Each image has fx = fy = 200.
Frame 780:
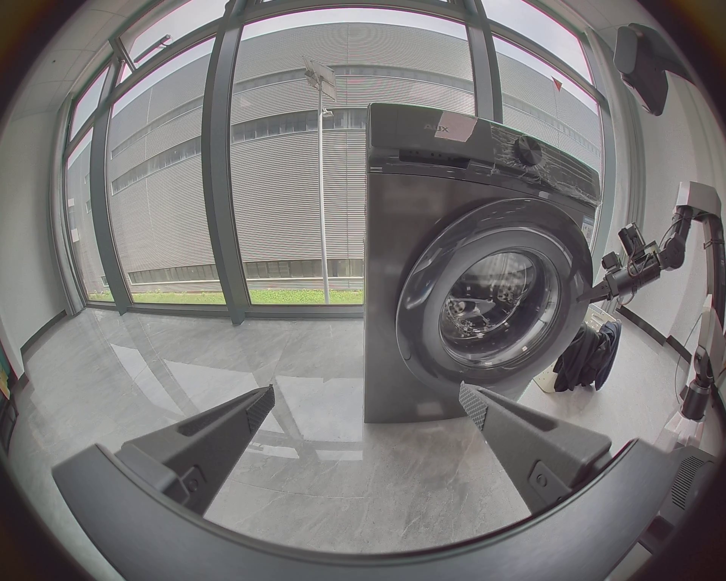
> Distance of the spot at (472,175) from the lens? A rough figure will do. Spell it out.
Twenty-eight centimetres.
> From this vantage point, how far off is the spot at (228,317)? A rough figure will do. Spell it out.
One hundred nineteen centimetres.
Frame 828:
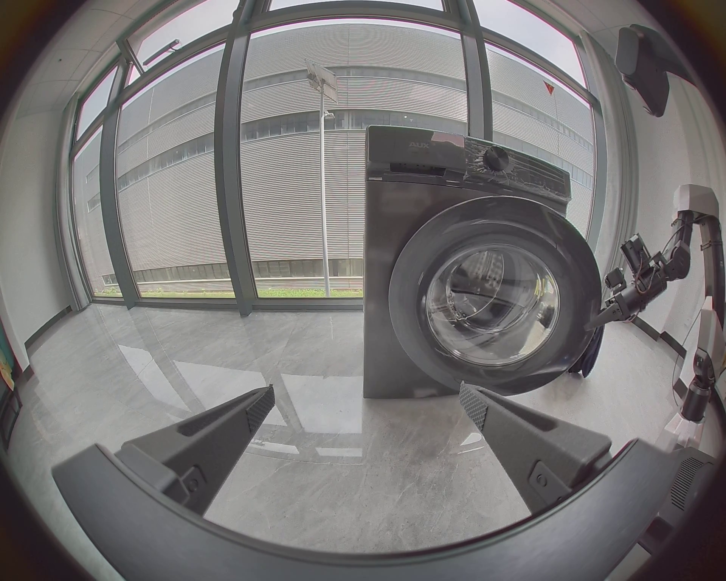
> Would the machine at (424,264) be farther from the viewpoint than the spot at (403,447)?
No.
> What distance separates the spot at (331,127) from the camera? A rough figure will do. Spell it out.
Ninety centimetres.
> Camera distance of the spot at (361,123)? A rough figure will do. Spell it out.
Ninety centimetres.
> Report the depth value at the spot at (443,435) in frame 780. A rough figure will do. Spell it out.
Fifty-four centimetres.
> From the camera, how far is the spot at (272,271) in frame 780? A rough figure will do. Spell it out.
One hundred sixteen centimetres.
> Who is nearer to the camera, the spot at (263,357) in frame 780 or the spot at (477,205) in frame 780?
The spot at (477,205) in frame 780.
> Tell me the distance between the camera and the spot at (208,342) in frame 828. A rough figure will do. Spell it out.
Ninety-four centimetres.
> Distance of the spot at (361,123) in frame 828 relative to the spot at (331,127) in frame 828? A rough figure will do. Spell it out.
Seventeen centimetres.
